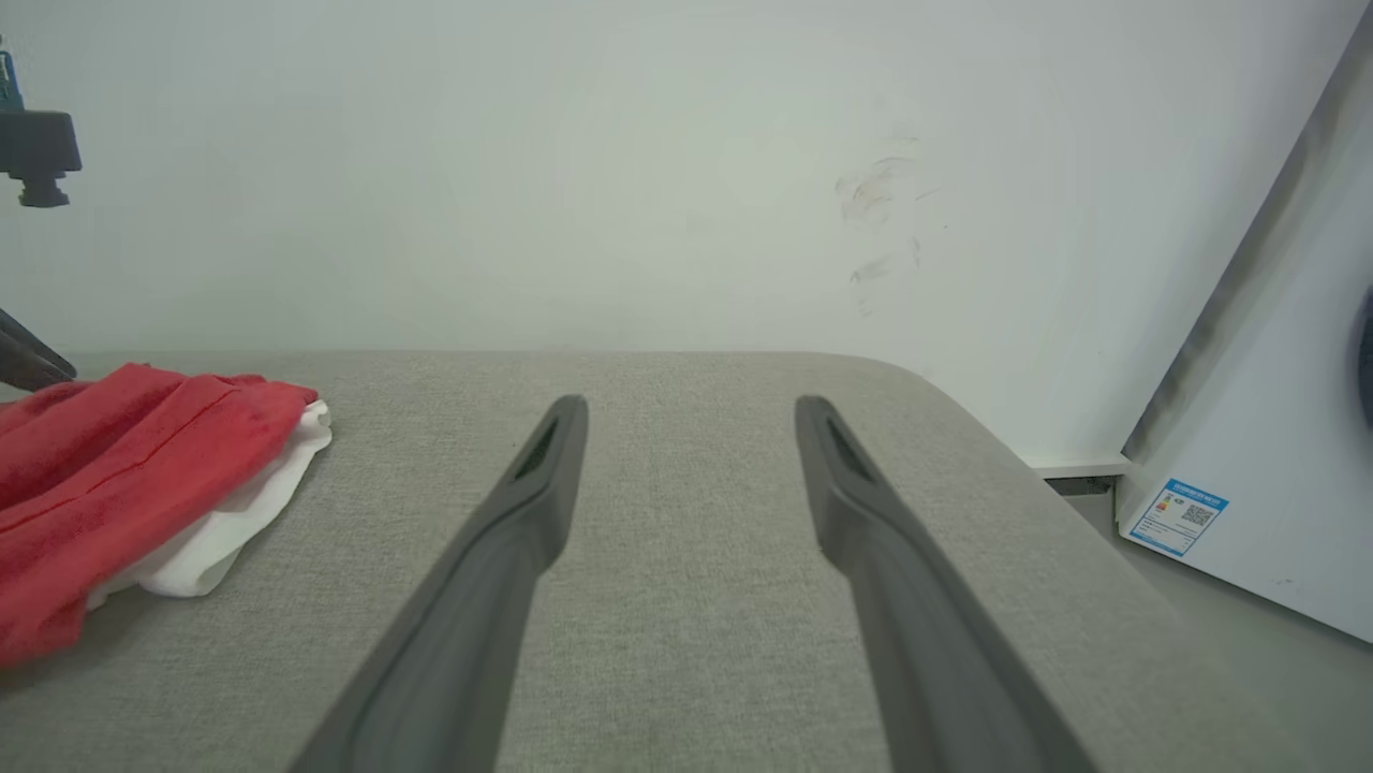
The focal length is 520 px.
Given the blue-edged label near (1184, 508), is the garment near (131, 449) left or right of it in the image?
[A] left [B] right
[A] left
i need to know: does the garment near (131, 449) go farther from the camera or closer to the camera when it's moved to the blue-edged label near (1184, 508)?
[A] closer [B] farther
[B] farther
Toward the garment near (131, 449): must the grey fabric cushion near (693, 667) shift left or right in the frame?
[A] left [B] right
[A] left
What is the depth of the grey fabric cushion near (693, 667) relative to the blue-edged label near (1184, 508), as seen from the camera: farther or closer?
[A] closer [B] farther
[A] closer
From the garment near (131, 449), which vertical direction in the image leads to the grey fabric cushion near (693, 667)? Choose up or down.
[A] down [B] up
[A] down
